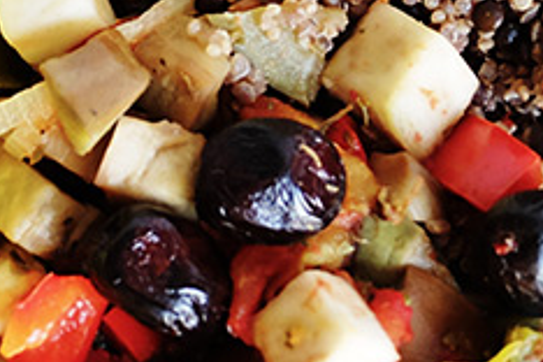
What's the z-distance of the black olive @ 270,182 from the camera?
In camera coordinates, the black olive @ 270,182 has a depth of 32.5 centimetres.
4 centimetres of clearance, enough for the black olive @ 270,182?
yes
